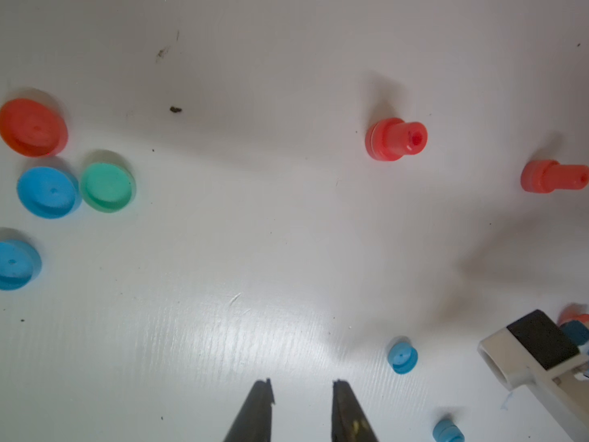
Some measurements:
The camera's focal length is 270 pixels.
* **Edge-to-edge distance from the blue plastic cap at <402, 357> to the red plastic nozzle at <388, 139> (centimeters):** 15.1 centimetres
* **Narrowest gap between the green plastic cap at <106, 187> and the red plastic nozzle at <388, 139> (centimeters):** 14.8 centimetres
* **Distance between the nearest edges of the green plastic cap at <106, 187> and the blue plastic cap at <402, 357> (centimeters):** 22.7 centimetres
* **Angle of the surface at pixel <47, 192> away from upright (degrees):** 79 degrees
